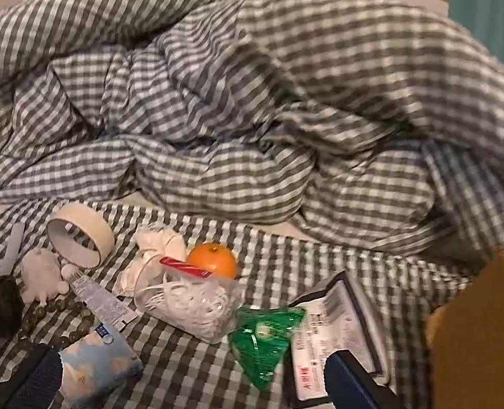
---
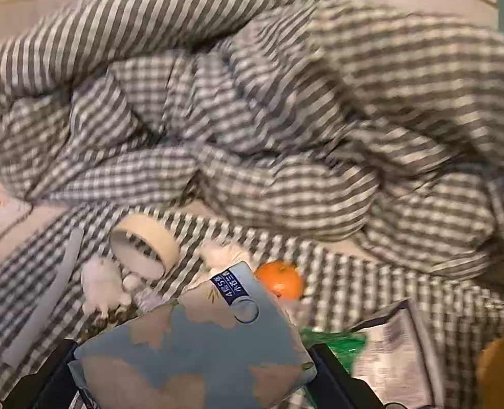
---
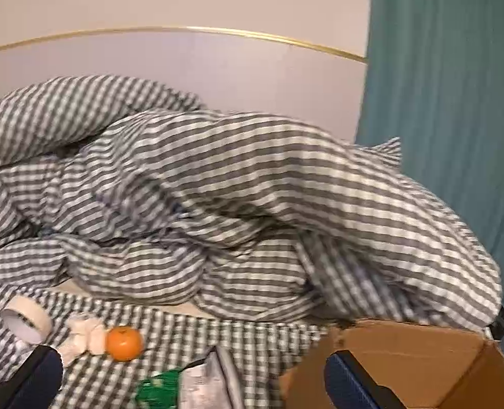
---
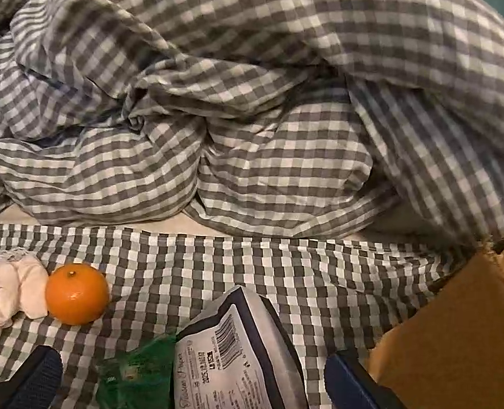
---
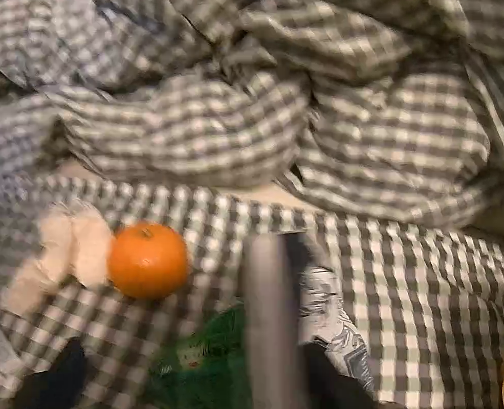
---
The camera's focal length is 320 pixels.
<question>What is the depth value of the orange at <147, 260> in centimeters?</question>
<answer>18.3 cm.</answer>
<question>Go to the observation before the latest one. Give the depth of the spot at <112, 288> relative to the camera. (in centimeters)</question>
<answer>25.7 cm.</answer>
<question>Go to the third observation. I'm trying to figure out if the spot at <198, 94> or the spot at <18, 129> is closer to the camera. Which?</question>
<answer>The spot at <18, 129>.</answer>
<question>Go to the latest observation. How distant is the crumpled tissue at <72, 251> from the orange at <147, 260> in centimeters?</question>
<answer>5.7 cm.</answer>
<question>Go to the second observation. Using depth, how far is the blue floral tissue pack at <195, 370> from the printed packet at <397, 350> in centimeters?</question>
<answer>22.7 cm.</answer>
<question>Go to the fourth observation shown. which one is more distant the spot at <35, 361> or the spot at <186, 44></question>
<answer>The spot at <186, 44>.</answer>
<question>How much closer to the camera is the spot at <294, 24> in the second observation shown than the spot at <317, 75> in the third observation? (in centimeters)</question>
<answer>90.4 cm.</answer>
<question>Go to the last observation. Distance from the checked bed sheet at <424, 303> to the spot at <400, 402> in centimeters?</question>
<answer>8.3 cm.</answer>
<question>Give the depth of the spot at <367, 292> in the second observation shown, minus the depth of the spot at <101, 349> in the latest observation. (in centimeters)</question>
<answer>18.9 cm.</answer>
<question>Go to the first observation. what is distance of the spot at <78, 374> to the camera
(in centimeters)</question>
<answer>20.0 cm.</answer>
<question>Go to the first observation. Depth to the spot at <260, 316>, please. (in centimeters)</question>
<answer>26.6 cm.</answer>
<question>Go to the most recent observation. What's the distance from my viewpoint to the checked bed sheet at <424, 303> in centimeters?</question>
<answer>20.6 cm.</answer>
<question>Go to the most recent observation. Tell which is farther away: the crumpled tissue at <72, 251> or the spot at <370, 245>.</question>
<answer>The spot at <370, 245>.</answer>
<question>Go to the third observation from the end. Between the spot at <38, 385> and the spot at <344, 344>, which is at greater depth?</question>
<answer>The spot at <344, 344>.</answer>
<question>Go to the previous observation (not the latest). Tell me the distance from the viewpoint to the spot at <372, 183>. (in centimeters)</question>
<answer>30.6 cm.</answer>
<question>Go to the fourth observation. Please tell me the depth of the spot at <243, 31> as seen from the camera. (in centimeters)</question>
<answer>22.7 cm.</answer>
